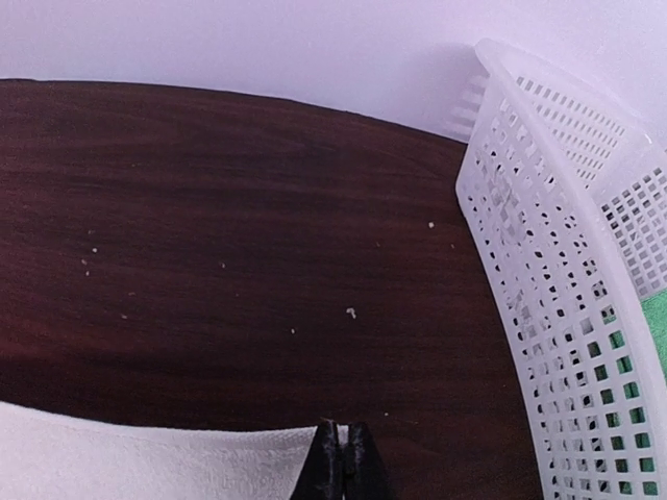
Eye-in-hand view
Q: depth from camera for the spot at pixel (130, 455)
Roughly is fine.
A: Roughly 11 cm.
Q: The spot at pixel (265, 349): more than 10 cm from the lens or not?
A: Yes.
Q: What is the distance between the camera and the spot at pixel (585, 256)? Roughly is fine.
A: Roughly 12 cm.
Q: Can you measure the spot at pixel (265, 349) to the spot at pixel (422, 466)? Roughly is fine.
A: Roughly 10 cm.
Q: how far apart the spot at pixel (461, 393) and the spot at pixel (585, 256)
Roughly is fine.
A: Roughly 10 cm.
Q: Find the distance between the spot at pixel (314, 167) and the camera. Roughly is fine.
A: Roughly 22 cm.
